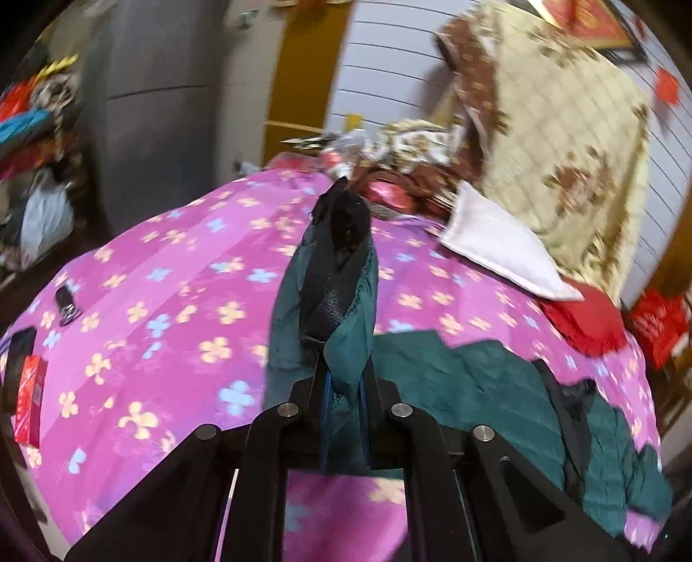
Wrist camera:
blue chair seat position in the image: Blue chair seat not found.
farther object (the point at (167, 142) | the point at (490, 183)): The point at (167, 142).
